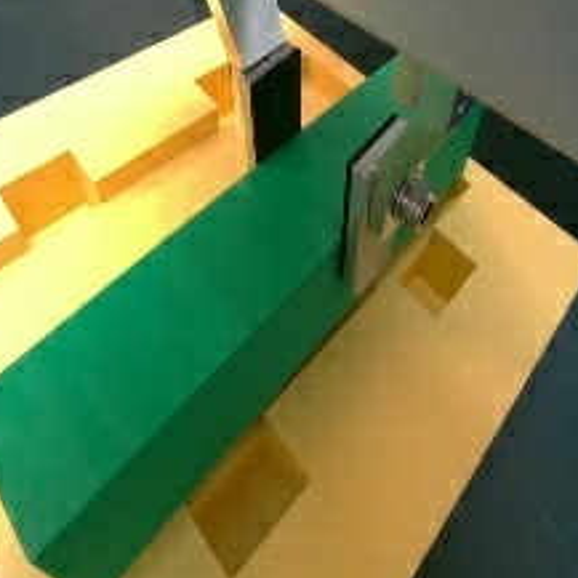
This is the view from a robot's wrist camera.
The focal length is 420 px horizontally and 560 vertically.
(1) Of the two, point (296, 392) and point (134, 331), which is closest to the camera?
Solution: Point (134, 331).
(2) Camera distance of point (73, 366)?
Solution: 10.0 centimeters.
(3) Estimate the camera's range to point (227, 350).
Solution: 10.4 centimeters.
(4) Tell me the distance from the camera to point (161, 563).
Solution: 11.4 centimeters.
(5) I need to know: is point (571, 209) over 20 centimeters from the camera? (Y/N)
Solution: Y.
